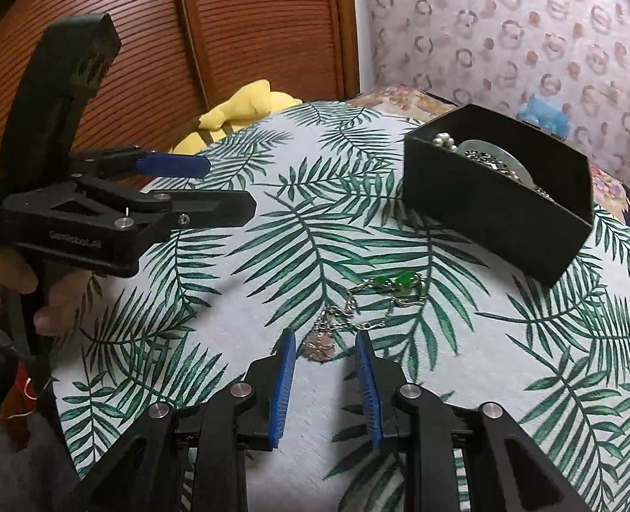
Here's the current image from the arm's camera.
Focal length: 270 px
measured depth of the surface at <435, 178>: 6.1 in.
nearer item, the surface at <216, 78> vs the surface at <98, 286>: The surface at <98, 286>.
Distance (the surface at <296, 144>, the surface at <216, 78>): 28.8 in.
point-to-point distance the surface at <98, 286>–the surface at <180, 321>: 4.5 in.
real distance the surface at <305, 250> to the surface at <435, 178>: 3.8 in.
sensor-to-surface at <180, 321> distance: 6.0 in.
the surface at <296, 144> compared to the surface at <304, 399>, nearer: The surface at <304, 399>.
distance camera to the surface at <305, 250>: 7.0 in.
